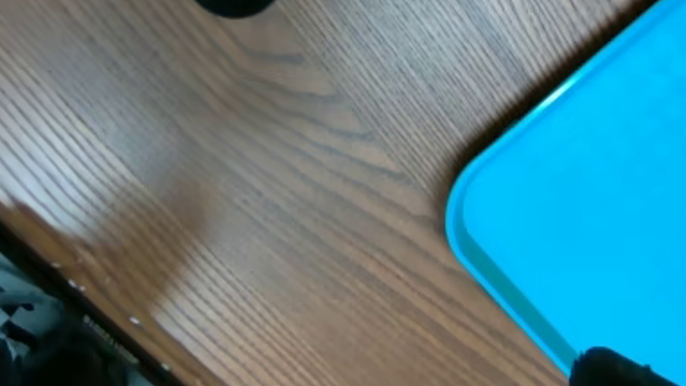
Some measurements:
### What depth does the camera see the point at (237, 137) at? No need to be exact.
340 mm

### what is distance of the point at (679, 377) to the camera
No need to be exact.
431 mm

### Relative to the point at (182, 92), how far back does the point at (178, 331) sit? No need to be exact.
58 mm

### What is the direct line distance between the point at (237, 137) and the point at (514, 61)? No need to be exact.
166 mm

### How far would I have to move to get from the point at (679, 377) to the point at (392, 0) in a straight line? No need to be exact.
333 mm

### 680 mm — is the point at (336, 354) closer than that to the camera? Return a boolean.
true

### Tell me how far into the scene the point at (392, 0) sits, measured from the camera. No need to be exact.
320 mm

